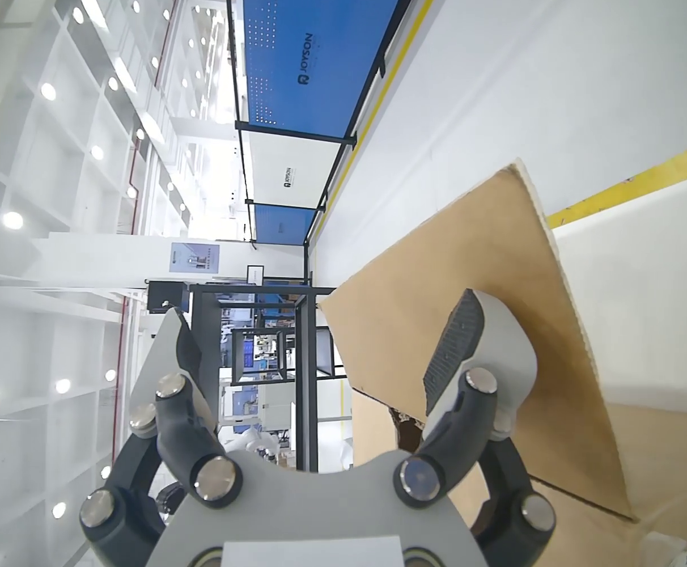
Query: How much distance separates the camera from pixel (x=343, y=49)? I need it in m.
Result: 1.80m
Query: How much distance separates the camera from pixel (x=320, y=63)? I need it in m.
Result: 1.89m
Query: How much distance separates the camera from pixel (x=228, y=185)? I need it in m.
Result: 4.94m
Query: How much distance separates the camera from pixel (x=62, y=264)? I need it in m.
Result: 3.14m
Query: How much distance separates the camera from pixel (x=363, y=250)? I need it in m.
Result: 2.37m
